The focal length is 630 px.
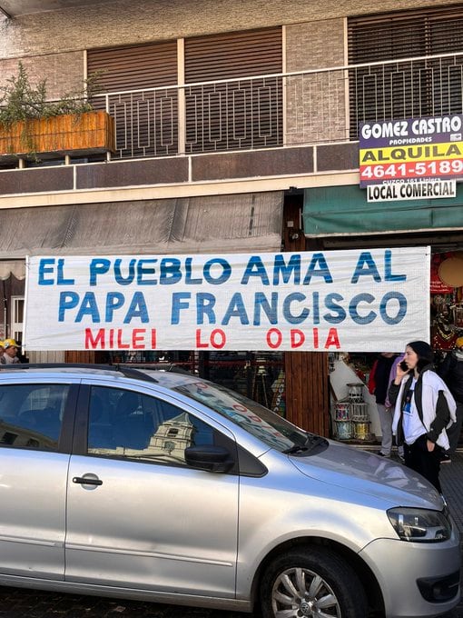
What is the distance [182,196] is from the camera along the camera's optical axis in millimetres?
9539

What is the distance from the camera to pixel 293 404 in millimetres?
9398

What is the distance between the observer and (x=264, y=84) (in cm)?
1014

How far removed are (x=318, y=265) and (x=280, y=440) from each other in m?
3.29

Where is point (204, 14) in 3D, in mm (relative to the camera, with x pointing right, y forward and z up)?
(-443, 10438, 4871)

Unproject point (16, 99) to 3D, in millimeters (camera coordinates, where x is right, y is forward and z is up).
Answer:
(-3391, 9969, 3305)

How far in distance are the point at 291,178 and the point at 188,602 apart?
6598 millimetres

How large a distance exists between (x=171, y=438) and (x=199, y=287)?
3636 mm

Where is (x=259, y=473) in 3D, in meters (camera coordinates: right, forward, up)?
(0.16, 3.76, -0.98)

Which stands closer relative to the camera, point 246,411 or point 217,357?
point 246,411

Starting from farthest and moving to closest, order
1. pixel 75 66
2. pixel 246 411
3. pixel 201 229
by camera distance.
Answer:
1. pixel 75 66
2. pixel 201 229
3. pixel 246 411

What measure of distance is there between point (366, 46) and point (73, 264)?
585cm

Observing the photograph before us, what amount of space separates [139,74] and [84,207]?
106 inches

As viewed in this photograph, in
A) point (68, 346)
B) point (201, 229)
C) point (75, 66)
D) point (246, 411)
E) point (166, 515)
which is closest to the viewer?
point (166, 515)

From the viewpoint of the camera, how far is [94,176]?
985 centimetres

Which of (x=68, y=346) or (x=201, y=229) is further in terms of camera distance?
(x=201, y=229)

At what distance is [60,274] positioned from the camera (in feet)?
25.3

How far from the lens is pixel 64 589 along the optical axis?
3924 mm

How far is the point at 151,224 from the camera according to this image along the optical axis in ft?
30.6

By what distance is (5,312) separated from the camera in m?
11.1

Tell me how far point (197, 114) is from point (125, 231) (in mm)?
2520

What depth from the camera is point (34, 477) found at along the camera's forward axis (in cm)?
397

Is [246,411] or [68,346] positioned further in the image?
[68,346]
